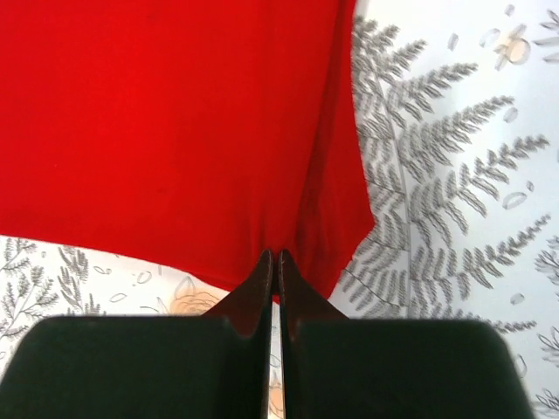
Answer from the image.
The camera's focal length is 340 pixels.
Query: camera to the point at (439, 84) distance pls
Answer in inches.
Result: ~5.2 in
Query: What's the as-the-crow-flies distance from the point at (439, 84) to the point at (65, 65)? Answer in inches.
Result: ~6.8 in
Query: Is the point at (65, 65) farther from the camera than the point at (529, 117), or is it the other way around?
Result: The point at (65, 65)
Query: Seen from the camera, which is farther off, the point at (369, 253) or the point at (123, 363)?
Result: The point at (369, 253)
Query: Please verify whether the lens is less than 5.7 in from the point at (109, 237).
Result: No
